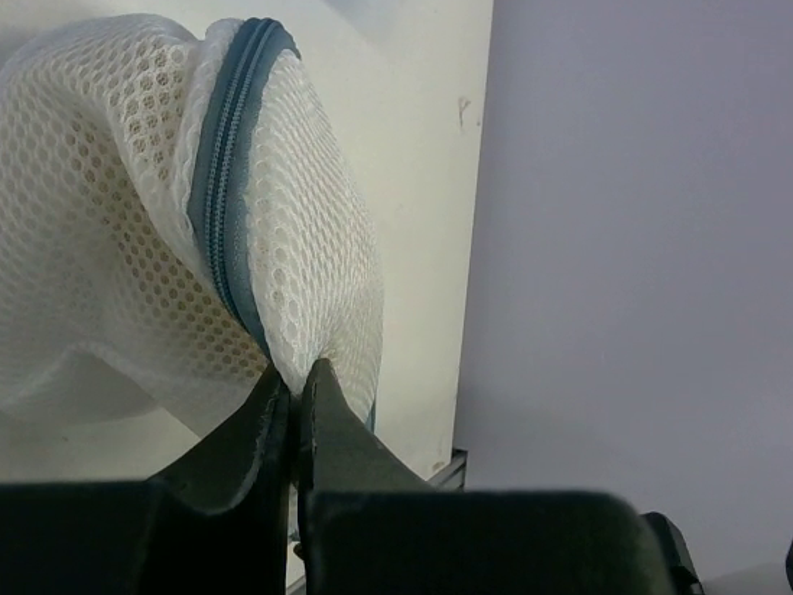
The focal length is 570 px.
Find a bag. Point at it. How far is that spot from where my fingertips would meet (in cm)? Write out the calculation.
Where the fingertips would meet: at (310, 370), depth ≈ 14.8 cm
Bag: at (93, 302), depth ≈ 16.4 cm
Forward = object depth - fingertip depth = 16.4 - 14.8 = 1.6 cm
Right of the fingertips ≈ -6.4 cm
Down from the fingertips ≈ -1.7 cm
Total distance = √(forward² + right² + down²) = √(1.6² + (-6.4)² + (-1.7)²) = 6.8 cm
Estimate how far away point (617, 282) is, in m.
0.705
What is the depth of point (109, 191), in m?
0.146
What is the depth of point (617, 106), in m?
0.713
